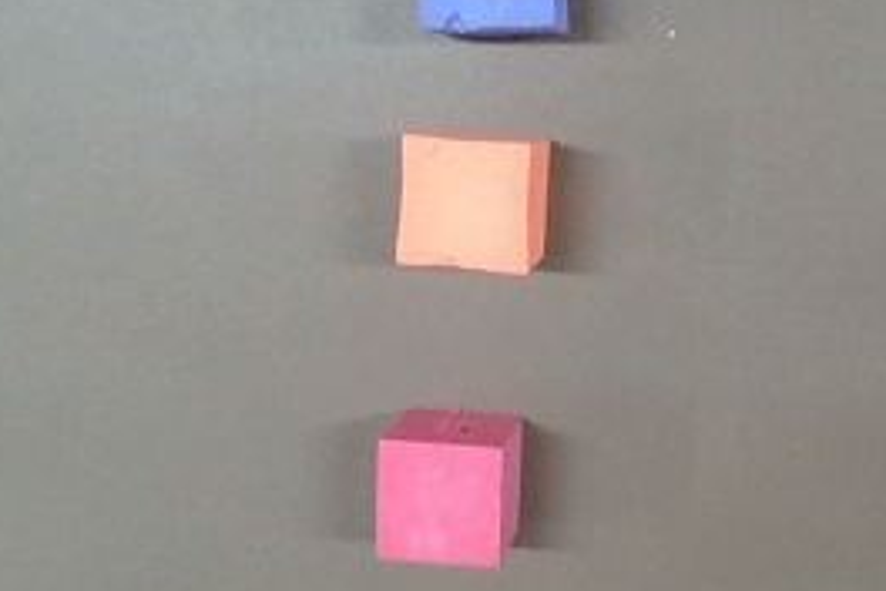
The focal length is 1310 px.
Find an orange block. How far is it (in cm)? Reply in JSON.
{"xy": [474, 189], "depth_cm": 59.3}
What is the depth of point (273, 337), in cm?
66.6
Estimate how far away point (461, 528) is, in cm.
60.9
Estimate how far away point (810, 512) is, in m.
0.661
